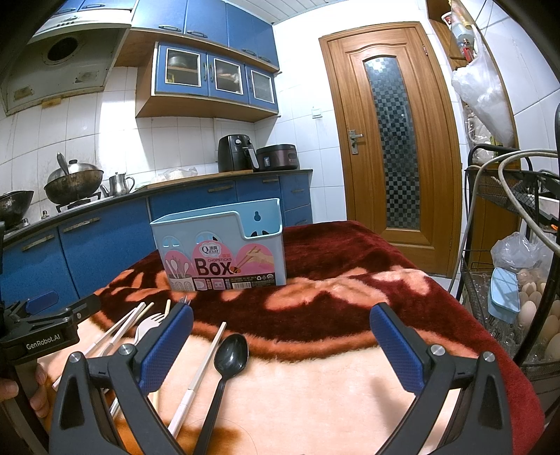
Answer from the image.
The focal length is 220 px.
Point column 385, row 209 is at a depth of 136.5 cm.
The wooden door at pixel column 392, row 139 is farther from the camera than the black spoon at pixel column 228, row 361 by 103.6 cm.
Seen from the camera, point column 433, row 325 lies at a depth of 14.9 cm.
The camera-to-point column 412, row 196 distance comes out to 122.6 cm.
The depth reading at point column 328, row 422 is 9.3 cm.
